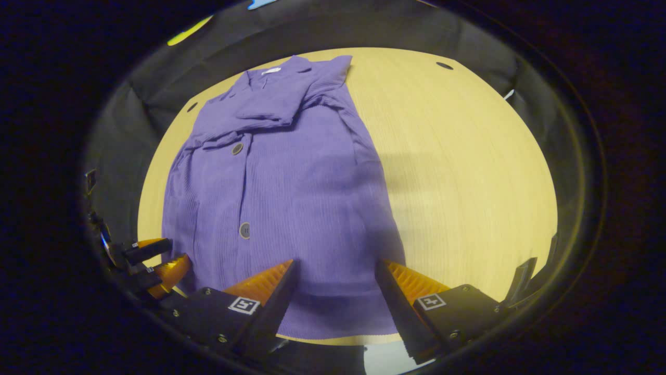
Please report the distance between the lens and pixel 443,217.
14.4 cm.
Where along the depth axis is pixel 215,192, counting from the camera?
18.5 cm.
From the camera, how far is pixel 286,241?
15.2 cm.
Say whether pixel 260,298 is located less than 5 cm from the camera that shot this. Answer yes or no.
No.
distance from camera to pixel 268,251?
14.8 cm.
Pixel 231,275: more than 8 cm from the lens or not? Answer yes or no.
Yes.
